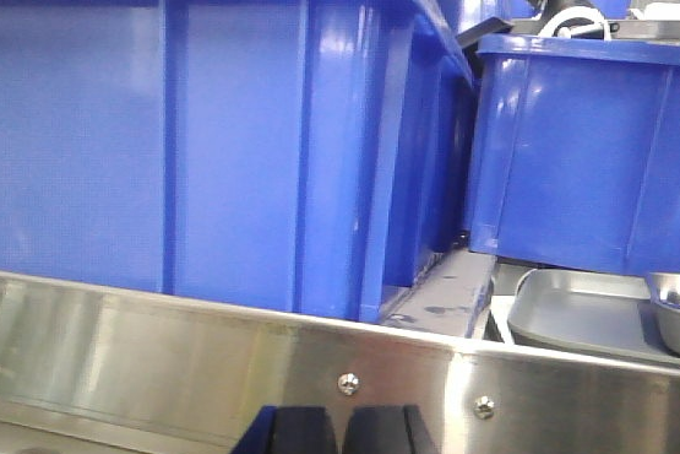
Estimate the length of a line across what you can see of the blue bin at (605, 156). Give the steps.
Physical span: about 17.9 cm
Opposite edges: (601, 270), (611, 42)
Apparent span = sqrt((611 - 601)^2 + (270 - 42)^2) = 228 px
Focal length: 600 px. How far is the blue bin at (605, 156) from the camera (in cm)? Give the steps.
Distance from the camera = focal length * physical span / apparent span = 600 * 17.9 / 228 = 47.1 cm
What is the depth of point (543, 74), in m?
0.484
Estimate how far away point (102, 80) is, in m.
0.307
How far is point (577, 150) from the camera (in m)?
0.492
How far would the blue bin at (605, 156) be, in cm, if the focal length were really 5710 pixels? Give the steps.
Distance from the camera = focal length * physical span / apparent span = 5710 * 17.9 / 228 = 448.3 cm
